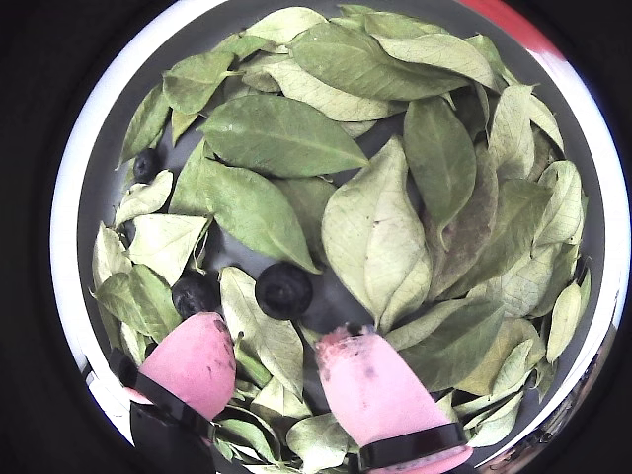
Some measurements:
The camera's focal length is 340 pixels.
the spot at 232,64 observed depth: 11.8 centimetres
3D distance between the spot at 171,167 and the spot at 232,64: 4.2 centimetres
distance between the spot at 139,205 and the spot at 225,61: 6.0 centimetres
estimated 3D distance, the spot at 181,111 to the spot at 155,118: 1.0 centimetres
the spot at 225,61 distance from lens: 11.8 centimetres
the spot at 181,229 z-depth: 12.3 centimetres
